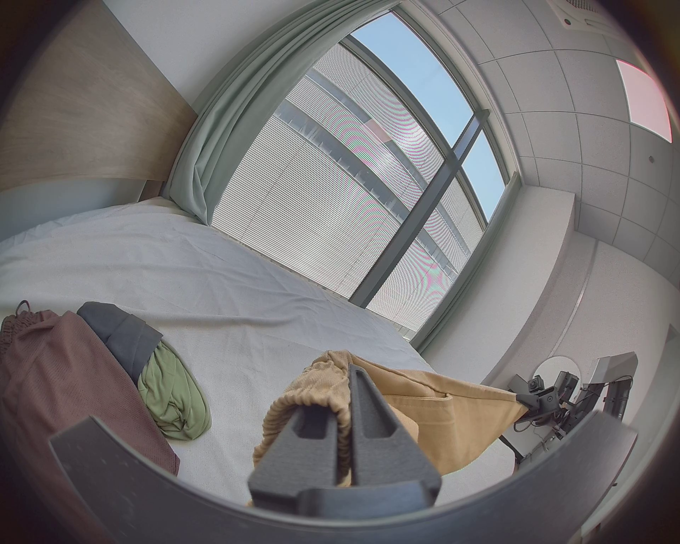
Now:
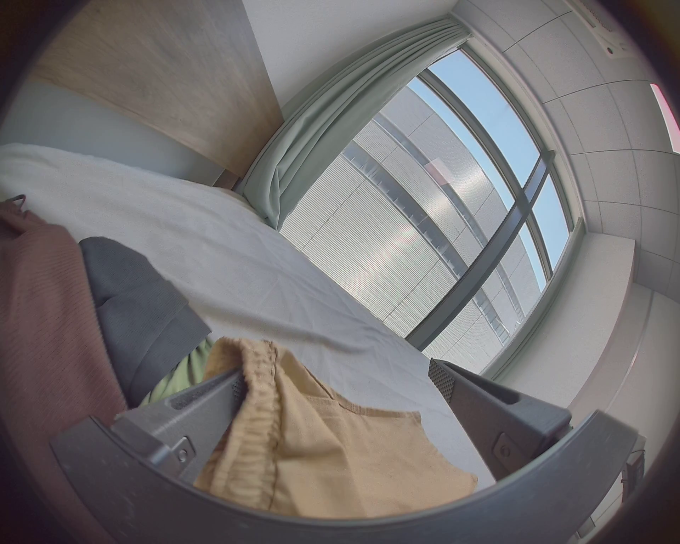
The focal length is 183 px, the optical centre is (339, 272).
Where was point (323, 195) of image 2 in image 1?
[246, 181]
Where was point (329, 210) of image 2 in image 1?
[255, 194]
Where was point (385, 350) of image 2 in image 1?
[316, 315]
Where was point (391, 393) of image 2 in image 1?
[312, 351]
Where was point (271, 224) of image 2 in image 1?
[200, 220]
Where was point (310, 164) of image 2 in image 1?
[227, 155]
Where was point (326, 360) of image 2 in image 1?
[250, 335]
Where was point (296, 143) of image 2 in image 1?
[210, 138]
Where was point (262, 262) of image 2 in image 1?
[193, 268]
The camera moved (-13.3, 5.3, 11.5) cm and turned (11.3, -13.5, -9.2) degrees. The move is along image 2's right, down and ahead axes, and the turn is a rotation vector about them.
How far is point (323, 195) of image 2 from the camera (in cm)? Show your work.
Match in image 1: (246, 181)
Lens distortion: too large to triangulate
Depth by eye ~ 101.3 cm
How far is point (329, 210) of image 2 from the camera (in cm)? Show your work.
Match in image 1: (255, 194)
Lens distortion: too large to triangulate
Depth by eye ~ 106.3 cm
